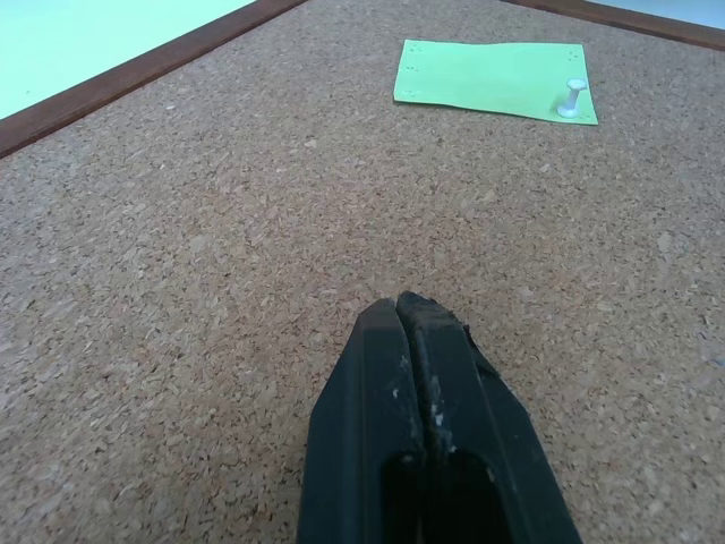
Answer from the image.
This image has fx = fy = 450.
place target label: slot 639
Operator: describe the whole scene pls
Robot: A speckled brown cork surface with dark wood trim fills most of the view. A green piece of paper with a pale push pin in it sits near the top. A dark, closed gripper reaches in from the bottom edge.
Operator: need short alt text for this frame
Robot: Gripper over a corkboard with a pinned green note
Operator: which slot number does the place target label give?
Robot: The label gives slot 639.
Operator: The white pin at column 572, row 99 is less than 0.067 metres from camera, true?
Robot: no
Operator: Does the gap between the lens and the spot at pixel column 189, row 238 exceed 0.065 metres?
Robot: yes
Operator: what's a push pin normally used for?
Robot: It's used to fasten paper or other light items to a board.
Operator: Can you tell me which is farther away, the spot at pixel column 715, row 354 or the spot at pixel column 519, row 33?
Robot: That's the spot at pixel column 519, row 33.
Operator: Where along the depth axis is the spot at pixel column 493, row 380, counting from the camera? Use meters.
Robot: Close to 0.075 metres.
